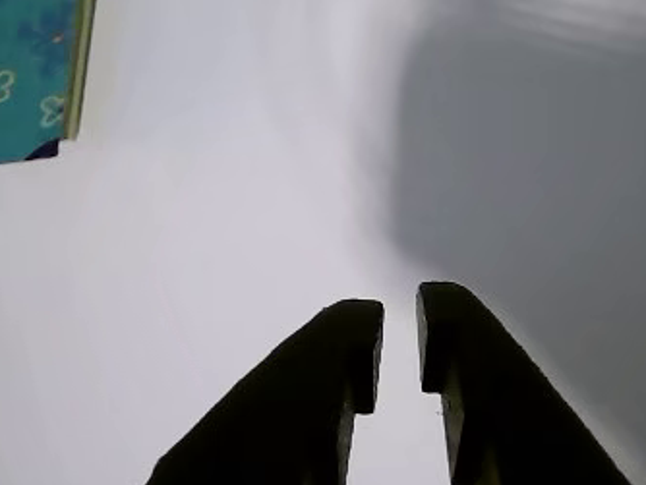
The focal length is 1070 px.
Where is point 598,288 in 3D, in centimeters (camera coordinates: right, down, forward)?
(4.0, 0.7, 14.9)

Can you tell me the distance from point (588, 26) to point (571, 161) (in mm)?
20

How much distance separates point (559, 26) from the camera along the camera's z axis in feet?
0.470

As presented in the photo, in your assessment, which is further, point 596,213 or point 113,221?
point 113,221

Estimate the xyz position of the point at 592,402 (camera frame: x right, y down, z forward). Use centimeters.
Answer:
(4.0, 2.4, 15.4)

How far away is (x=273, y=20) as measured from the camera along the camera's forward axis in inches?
7.37

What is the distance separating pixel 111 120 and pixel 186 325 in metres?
0.050

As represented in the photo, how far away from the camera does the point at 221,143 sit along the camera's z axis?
0.208 m

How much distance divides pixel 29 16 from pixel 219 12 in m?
0.046

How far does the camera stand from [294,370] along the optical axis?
0.094m

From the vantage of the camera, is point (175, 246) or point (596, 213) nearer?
point (596, 213)

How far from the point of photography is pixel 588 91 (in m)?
0.143

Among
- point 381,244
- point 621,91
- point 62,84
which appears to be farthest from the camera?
point 62,84

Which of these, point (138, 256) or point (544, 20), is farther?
point (138, 256)

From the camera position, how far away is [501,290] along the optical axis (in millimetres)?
162

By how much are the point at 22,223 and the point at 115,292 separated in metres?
0.050

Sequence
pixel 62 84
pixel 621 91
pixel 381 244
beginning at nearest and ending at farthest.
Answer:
pixel 621 91 → pixel 381 244 → pixel 62 84

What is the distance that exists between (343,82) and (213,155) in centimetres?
4.3

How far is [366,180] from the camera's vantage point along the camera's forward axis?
0.179m

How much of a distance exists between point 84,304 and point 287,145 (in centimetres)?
9.5

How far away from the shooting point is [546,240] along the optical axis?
0.506ft

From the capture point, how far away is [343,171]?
0.601 ft

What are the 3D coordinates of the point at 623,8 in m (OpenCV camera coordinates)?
(0.040, -0.031, 0.135)
